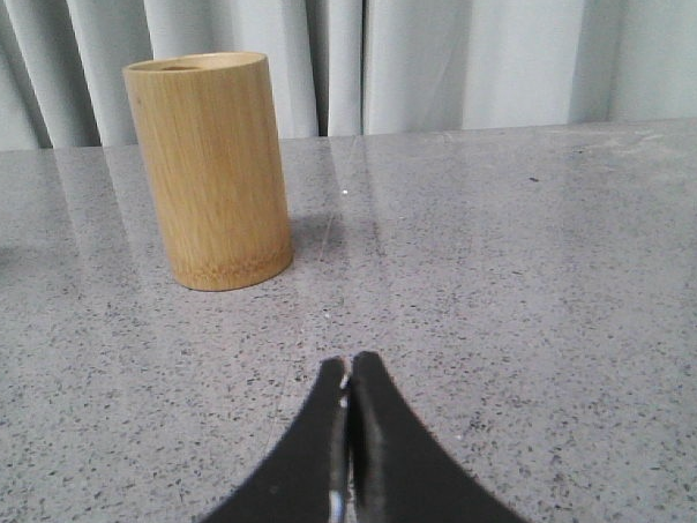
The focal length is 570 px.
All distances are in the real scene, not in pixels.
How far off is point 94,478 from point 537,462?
0.541 ft

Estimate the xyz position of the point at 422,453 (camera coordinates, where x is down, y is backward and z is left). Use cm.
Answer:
(2.6, -7.8, -1.0)

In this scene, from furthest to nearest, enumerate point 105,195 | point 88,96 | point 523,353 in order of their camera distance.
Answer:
point 88,96 > point 105,195 > point 523,353

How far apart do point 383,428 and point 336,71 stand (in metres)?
0.60

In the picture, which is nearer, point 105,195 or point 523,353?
point 523,353

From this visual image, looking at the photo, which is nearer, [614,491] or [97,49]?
[614,491]

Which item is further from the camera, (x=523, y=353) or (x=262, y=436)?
(x=523, y=353)

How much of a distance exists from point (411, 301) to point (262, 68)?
0.15m

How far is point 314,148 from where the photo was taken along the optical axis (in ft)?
2.04

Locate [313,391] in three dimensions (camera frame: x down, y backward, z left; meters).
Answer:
(0.022, -0.097, 0.006)

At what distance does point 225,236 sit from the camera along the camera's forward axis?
0.33 metres

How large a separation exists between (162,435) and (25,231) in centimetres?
30.0

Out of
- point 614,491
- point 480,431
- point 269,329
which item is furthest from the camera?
point 269,329

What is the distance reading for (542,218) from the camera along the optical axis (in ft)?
1.35

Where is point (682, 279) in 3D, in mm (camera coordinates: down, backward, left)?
(10, -321, -186)

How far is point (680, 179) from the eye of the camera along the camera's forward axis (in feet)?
1.51

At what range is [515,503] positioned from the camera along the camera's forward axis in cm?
19.6

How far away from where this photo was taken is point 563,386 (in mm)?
248

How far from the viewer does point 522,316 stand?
29.8 centimetres

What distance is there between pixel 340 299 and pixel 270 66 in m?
0.41

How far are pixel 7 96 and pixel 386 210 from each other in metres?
0.53

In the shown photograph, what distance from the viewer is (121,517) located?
0.20 m

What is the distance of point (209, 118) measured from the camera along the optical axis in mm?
297
